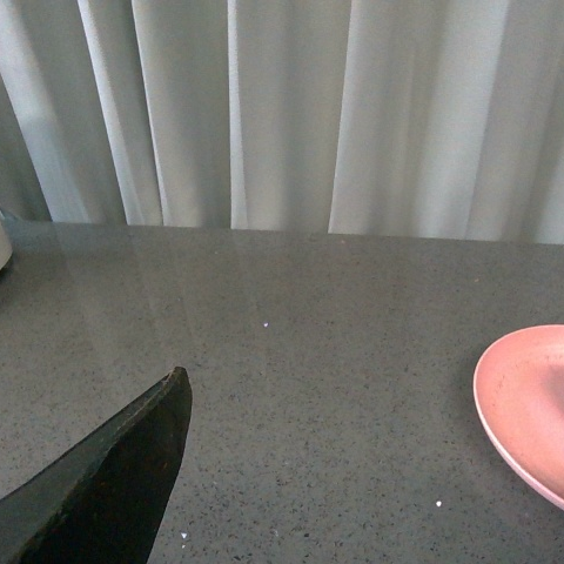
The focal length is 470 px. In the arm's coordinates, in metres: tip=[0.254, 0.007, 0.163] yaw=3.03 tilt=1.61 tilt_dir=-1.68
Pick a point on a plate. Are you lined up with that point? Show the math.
Plate: at (522, 375)
Where the gripper would land if it went straight down: below the image
Error right in the image: about 0.181 m
Error up in the image: about 0.279 m
Image right, in the arm's axes = (cos(yaw), sin(yaw)) = (cos(3.03), sin(3.03)) = (-0.994, 0.111)
Image up, in the arm's axes = (-sin(yaw), cos(yaw)) = (-0.111, -0.994)
Move = error right * image right + error up * image up = 0.181 * (-0.994, 0.111) + 0.279 * (-0.111, -0.994) = (-0.211, -0.257) m
Target = tip + move = (0.254, 0.007) + (-0.211, -0.257) = (0.043, -0.250) m
Distance to move = sqrt((-0.211)^2 + (-0.257)^2) = 0.333 m
Lined up (within 0.02 m)? 0.333 >= 0.02, so no
